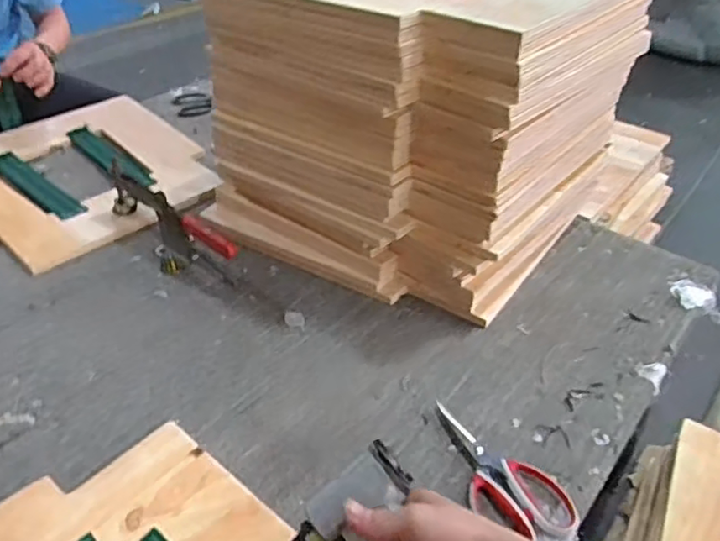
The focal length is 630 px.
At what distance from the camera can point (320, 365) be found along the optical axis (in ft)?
2.63

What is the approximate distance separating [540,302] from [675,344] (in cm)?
17.9

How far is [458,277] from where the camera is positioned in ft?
2.75

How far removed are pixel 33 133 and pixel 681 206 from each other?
2305mm

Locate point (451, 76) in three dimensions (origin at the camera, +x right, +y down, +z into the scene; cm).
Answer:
(10.6, -22.6, 72.2)

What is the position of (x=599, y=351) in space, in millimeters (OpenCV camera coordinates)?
(312, 104, 838)

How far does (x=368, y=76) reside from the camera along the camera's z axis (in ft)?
2.45

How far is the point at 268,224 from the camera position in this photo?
101.1 cm

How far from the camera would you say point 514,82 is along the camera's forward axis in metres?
0.67

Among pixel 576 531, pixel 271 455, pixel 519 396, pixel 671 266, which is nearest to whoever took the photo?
pixel 576 531

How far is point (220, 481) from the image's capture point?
660 mm

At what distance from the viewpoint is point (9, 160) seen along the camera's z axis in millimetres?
1171

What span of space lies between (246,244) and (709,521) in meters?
0.85

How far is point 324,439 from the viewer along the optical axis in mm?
724

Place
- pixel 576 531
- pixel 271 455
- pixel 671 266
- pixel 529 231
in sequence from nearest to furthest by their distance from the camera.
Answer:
1. pixel 576 531
2. pixel 271 455
3. pixel 529 231
4. pixel 671 266

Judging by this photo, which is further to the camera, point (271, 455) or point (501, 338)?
point (501, 338)

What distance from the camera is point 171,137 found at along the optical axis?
1262mm

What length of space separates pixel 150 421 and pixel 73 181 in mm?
604

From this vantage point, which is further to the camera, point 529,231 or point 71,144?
point 71,144

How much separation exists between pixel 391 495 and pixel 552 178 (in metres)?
0.53

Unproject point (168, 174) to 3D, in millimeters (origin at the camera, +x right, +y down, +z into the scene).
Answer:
(-352, -178, 1134)

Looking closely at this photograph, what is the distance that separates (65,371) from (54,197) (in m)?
0.41

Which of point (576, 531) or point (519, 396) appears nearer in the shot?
point (576, 531)
